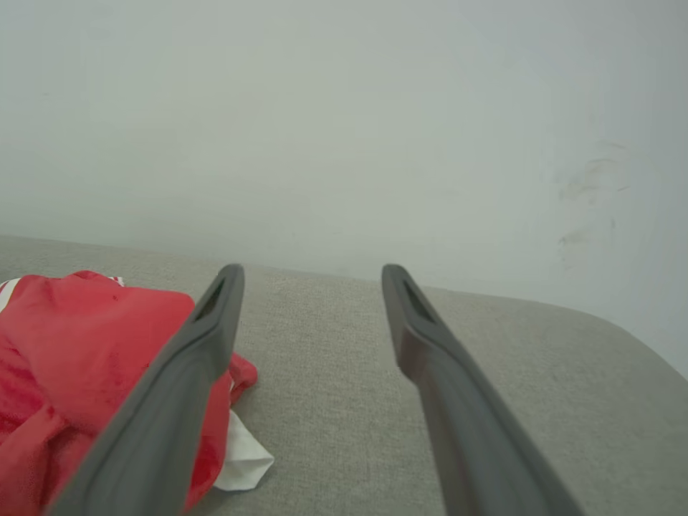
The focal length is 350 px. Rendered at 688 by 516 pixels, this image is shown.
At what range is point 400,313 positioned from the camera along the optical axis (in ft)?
0.291

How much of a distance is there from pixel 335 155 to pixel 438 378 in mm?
489

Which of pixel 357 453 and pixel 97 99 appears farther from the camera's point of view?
pixel 97 99

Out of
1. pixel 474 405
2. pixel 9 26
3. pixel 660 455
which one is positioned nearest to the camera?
pixel 474 405

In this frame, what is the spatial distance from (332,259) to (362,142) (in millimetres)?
198

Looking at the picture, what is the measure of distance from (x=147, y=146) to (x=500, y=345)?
55.4 centimetres

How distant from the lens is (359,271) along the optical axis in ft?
2.005

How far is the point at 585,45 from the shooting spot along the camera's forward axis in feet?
1.525

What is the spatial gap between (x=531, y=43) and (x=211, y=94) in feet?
1.438

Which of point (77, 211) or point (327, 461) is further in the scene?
point (77, 211)

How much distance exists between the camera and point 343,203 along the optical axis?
0.560m

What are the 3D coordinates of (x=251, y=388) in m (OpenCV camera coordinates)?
(-0.064, 0.091, 0.237)

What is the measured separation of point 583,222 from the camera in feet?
1.875

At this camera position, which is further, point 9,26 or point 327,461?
point 9,26

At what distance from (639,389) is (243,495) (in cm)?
33.3

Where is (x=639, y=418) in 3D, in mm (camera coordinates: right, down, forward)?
(224, 122, 278)

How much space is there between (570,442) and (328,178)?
1.396 feet

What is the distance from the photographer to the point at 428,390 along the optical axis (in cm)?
7.7

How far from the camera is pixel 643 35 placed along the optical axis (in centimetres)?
45.8

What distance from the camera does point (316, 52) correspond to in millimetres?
468

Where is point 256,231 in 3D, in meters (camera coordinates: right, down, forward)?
(-0.150, -0.045, 0.582)

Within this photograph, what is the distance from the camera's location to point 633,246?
1.926 ft

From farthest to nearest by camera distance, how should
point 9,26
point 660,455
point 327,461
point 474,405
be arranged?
point 9,26 > point 660,455 > point 327,461 > point 474,405
